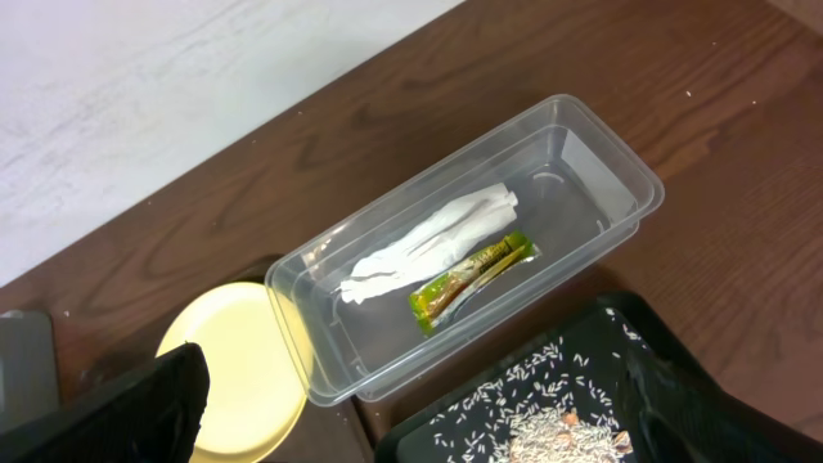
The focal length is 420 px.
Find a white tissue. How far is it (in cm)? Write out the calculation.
Pixel: (476, 214)
Endpoints: (347, 301), (513, 193)
Size in pixels = √((513 - 347)² + (301 - 193)²) = 198 px
Physical size ≈ 20.0 cm
Depth = focal length · physical size / size in pixels = 420 · 20.0 / 198 = 42.4 cm
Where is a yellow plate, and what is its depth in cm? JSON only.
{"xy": [226, 322], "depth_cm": 47.0}
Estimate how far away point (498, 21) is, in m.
0.542
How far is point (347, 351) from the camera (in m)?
0.423
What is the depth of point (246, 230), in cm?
51.1
